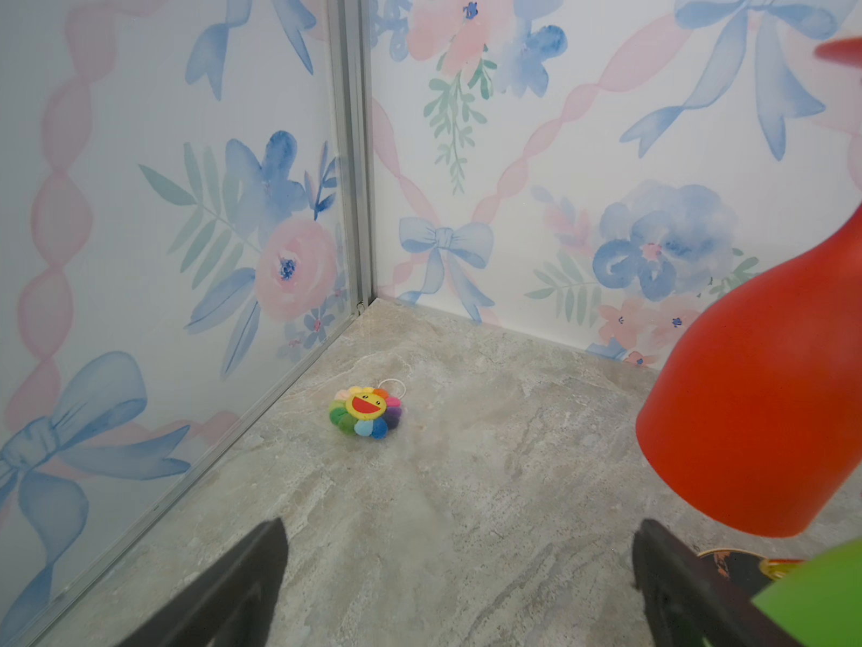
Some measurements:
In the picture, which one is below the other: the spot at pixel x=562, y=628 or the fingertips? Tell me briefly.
The spot at pixel x=562, y=628 appears below the fingertips in the picture.
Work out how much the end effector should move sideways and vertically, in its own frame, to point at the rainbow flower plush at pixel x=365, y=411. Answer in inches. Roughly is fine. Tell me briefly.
Shift 3 in to the left and 5 in down.
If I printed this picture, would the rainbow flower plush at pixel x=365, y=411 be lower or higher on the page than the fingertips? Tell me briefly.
The rainbow flower plush at pixel x=365, y=411 is higher in the picture.
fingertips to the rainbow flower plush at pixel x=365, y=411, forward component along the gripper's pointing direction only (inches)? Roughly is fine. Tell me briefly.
9 in.
